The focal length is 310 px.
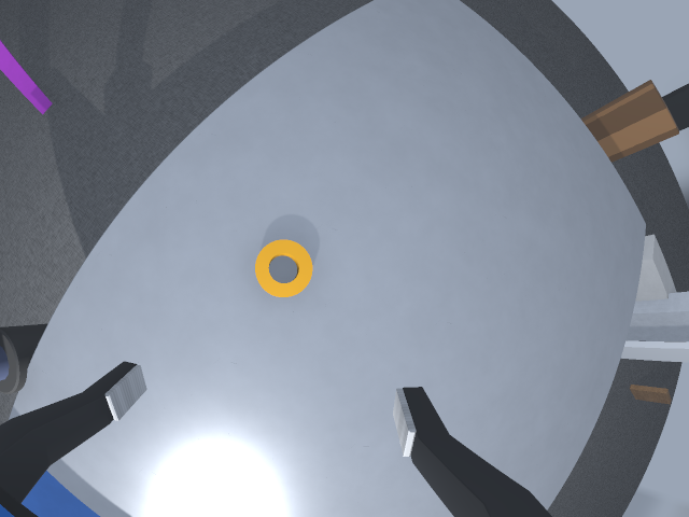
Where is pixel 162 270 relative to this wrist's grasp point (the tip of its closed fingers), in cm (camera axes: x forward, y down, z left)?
(20.8, -3.2, 17.4)

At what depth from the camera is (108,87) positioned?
37.71 inches

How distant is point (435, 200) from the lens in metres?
0.40

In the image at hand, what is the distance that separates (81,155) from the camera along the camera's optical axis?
0.90m

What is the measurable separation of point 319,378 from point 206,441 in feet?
0.51

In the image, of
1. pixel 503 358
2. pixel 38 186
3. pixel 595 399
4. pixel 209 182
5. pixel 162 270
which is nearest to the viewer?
pixel 162 270

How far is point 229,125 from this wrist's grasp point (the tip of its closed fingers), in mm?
345

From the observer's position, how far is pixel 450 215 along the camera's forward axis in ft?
1.32

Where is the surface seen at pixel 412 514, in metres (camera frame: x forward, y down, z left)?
(0.331, 0.370, -0.099)

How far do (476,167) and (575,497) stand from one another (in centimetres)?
260.5

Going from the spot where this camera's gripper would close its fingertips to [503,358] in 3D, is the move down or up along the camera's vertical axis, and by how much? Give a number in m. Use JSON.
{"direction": "down", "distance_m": 0.100}

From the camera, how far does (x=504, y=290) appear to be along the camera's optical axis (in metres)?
0.41

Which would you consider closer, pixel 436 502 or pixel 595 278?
pixel 436 502

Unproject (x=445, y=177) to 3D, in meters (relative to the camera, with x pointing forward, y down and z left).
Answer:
(0.409, -0.114, -0.142)

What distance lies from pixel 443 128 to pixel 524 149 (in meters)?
0.18

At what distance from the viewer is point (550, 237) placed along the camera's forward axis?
454 mm

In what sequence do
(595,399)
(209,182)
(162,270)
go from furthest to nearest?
(595,399), (209,182), (162,270)

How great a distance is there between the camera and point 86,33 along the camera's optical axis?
36.70 inches

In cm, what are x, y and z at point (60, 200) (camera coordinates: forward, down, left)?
(86.3, -23.4, 115.2)

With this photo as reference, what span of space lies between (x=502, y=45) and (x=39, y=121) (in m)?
1.84

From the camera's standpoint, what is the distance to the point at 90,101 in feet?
3.05

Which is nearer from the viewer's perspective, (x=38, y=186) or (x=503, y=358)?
(x=503, y=358)

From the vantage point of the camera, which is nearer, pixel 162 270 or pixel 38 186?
pixel 162 270

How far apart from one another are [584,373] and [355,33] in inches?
29.27

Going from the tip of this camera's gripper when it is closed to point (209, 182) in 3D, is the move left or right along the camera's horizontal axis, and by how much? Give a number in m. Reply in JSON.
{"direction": "left", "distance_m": 0.128}

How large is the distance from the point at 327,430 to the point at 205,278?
22.4 cm

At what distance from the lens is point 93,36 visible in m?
0.94
